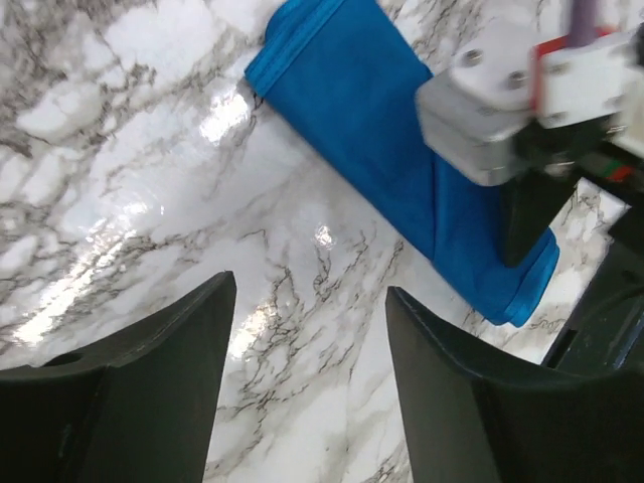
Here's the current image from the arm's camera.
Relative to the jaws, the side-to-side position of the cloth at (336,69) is 13 mm to the right.
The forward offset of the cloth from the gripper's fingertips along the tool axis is 138 mm.
